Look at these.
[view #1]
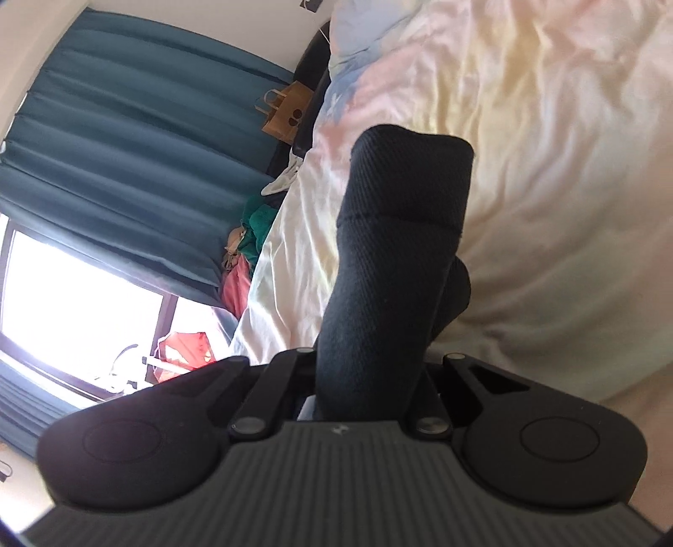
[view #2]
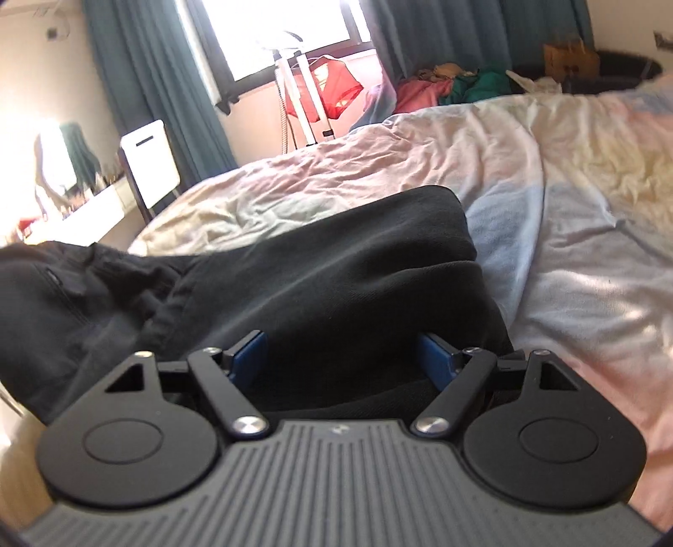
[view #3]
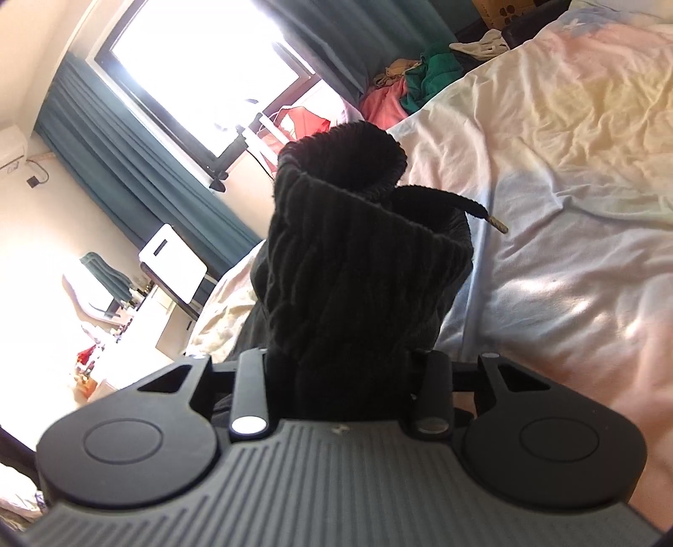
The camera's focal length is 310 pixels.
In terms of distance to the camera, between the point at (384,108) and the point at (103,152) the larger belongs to the point at (103,152).
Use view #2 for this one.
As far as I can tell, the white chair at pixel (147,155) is 121.4 cm from the camera.
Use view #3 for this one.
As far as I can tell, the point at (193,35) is 144.3 cm from the camera.
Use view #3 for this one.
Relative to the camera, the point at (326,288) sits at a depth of 7.5 cm.
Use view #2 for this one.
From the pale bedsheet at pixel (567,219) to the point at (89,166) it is 214.8 cm.
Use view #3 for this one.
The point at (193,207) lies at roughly 184.1 cm from the camera.
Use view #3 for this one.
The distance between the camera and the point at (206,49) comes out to 150.8 cm.
